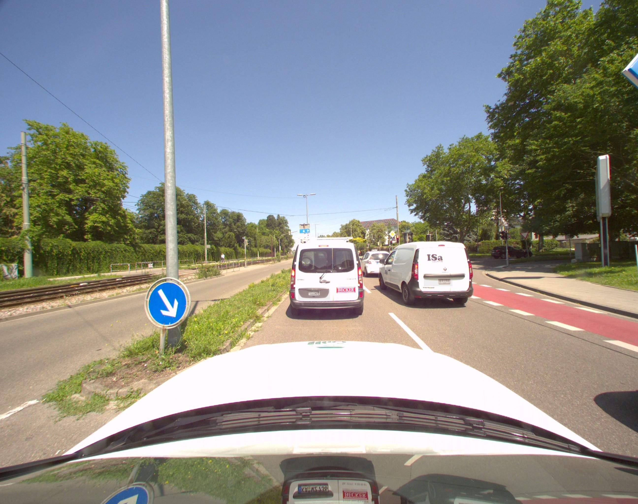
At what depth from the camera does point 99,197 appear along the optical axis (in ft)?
76.1

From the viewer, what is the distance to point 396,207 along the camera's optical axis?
41.1 meters

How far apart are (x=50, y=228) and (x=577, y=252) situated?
49169 mm

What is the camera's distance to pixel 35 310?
23.4 ft

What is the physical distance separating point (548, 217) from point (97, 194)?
127 feet

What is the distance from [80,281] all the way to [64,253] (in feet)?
18.8

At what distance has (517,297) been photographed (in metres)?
7.40

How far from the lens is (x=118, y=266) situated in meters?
24.8

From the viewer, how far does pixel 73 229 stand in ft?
74.2

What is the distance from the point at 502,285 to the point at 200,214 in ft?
147

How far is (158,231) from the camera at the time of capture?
1838 inches

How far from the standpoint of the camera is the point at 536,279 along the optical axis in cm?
1046

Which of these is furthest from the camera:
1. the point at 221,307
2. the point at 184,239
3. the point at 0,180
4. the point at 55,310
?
the point at 184,239

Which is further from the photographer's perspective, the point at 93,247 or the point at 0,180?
the point at 0,180

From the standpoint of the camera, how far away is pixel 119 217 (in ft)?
82.3

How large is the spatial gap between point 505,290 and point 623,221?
57.6 feet

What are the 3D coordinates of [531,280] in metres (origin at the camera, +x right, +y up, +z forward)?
(9.05, -1.28, 10.38)

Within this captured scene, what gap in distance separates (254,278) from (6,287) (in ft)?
42.0

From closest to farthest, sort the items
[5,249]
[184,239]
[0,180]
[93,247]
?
[5,249] < [93,247] < [0,180] < [184,239]

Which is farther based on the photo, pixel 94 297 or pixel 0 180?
pixel 0 180

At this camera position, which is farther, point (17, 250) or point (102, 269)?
point (102, 269)

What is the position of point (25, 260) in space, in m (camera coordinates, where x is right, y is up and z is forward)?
(-21.39, -0.73, 17.15)

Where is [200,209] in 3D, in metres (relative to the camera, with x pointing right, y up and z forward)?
(-22.59, 7.54, 43.81)
